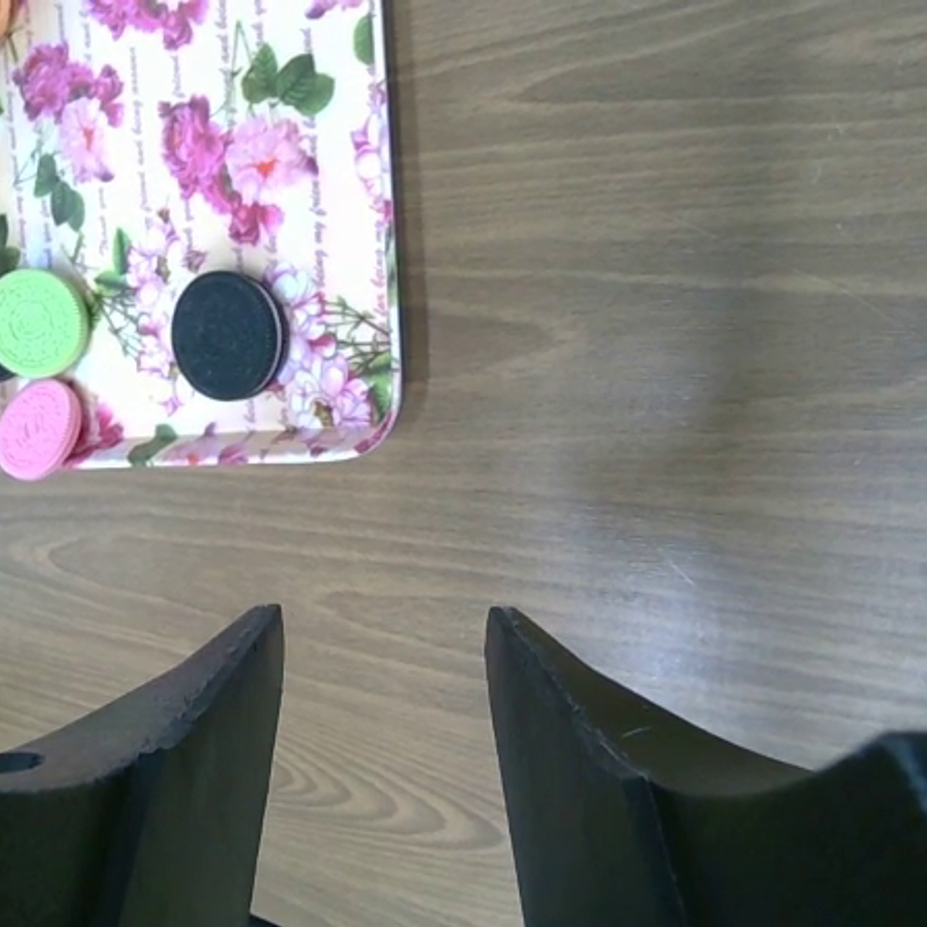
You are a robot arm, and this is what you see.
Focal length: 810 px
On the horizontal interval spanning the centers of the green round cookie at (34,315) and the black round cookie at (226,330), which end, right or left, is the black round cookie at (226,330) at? right
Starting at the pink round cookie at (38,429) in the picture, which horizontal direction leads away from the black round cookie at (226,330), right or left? left
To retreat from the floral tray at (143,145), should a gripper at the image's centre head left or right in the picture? right
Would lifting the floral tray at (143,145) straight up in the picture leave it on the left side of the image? yes
